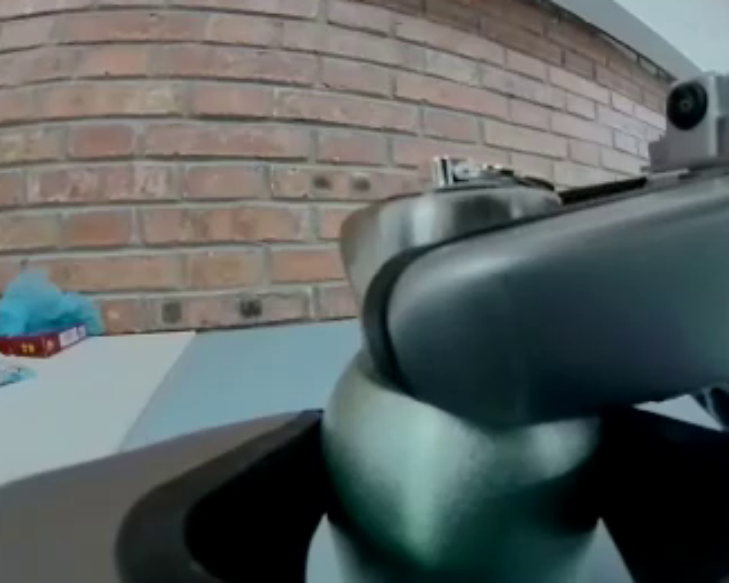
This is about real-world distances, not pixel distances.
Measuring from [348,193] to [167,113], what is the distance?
0.930 ft

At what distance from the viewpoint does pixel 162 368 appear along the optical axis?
355 mm

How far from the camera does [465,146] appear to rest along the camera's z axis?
541mm

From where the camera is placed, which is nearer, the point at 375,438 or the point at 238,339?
the point at 375,438

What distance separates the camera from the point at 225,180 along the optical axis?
460 millimetres

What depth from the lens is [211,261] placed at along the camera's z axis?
1.550 feet

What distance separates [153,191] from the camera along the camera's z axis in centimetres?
43.9

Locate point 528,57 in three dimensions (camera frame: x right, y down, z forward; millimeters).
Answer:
(314, -490, 544)

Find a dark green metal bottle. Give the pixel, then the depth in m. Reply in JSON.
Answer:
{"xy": [425, 467], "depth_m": 0.082}

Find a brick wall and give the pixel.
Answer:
(88, 108)

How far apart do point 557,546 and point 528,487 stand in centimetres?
2.8

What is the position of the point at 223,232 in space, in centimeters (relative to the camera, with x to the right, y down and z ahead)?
(-19.6, -7.8, 47.0)

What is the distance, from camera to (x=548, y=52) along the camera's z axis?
0.554m

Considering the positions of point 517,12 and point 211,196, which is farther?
point 517,12

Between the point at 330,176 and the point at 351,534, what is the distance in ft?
1.533

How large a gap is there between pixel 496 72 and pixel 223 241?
0.561 m

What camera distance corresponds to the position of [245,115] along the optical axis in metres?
0.452

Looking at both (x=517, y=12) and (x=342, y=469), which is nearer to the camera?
(x=342, y=469)

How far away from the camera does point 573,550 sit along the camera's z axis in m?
0.080
